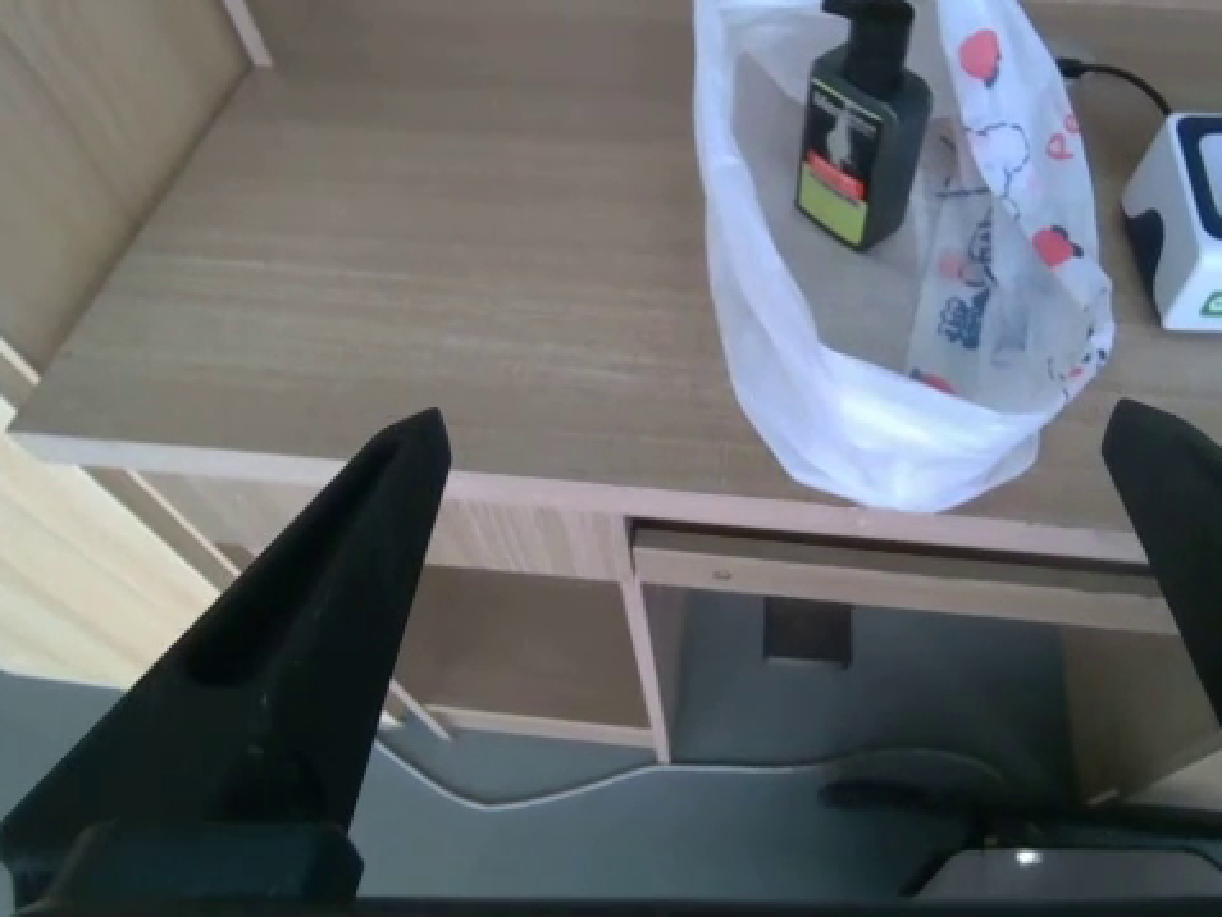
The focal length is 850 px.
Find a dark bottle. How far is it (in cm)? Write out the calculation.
Position in the image: (867, 96)
Endpoints: (808, 115), (922, 128)
Span in the image = sqrt((922 - 808)^2 + (128 - 115)^2) = 115 px
Actual span ≈ 6.3 cm
Depth = focal length * actual span / span in the image = 850 * 6.3 / 115 = 46.6 cm
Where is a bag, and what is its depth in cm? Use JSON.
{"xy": [913, 349], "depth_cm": 46.6}
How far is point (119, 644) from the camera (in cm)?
87.6
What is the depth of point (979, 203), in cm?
50.9
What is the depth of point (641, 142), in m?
0.58
